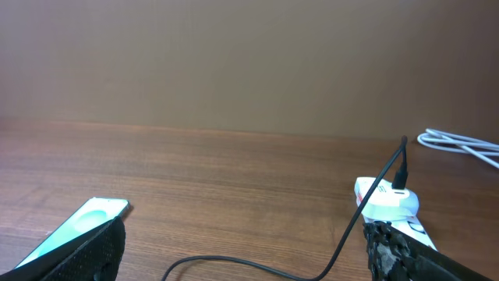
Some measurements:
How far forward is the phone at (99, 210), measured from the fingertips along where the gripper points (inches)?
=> Approximately 8.5in
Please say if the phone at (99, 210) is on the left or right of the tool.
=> Left
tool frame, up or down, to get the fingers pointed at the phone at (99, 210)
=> Down
